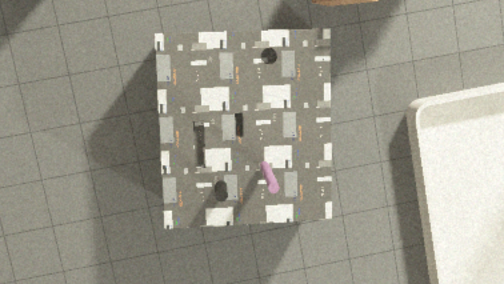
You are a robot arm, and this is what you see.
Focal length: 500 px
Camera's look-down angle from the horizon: 78 deg
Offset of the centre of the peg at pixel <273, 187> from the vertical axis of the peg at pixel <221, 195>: 1.6 inches
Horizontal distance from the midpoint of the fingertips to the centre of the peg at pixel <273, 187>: 2.4 inches
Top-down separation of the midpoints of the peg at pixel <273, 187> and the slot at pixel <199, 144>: 2.3 inches
